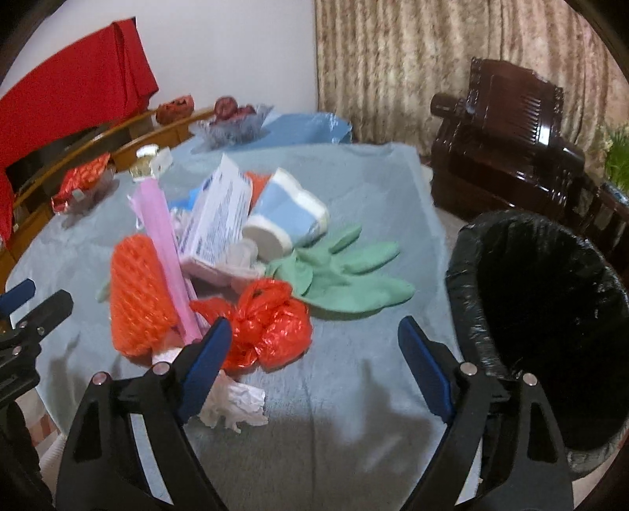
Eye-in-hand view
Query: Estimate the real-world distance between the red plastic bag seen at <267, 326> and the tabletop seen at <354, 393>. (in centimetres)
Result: 7.4
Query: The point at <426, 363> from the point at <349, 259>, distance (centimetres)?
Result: 15.2
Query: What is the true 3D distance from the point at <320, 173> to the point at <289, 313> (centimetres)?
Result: 28.7
